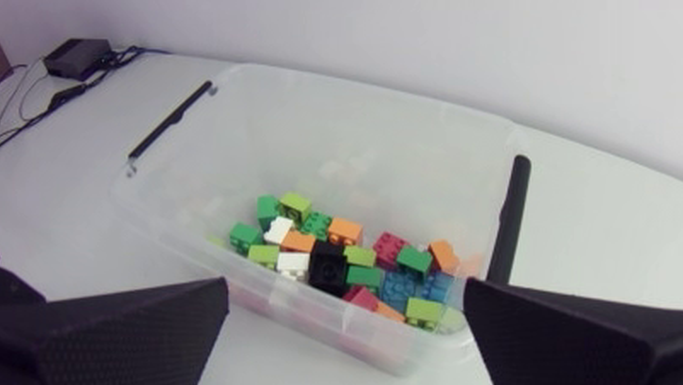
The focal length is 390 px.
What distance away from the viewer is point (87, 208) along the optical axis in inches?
19.47

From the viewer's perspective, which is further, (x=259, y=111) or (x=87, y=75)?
(x=87, y=75)

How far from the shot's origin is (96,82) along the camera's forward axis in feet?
2.448

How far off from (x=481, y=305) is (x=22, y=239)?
66.3cm

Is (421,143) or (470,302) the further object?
(421,143)

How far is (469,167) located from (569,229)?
0.207m

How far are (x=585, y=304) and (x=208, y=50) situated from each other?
0.814 meters

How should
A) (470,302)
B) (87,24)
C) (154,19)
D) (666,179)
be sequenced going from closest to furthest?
(470,302) < (666,179) < (154,19) < (87,24)

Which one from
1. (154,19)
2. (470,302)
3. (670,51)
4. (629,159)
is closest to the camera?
(470,302)

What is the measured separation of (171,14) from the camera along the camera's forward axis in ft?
2.310

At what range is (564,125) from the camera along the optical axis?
0.514 meters

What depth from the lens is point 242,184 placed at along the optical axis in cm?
40.7

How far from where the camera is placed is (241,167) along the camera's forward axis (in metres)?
0.398

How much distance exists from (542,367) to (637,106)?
21.69 inches

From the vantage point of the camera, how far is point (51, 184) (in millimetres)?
538

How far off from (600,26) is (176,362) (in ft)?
1.777

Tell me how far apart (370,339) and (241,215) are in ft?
0.869

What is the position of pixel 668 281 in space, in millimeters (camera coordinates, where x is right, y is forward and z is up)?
(400, 340, -112)

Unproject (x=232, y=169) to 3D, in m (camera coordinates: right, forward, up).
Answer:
(-0.112, 0.388, 0.024)

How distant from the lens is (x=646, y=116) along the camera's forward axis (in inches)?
16.82

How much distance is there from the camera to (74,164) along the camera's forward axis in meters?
0.566

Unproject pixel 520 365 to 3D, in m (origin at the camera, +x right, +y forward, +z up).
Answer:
(0.038, 0.072, -0.038)

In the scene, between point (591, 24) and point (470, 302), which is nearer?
point (470, 302)
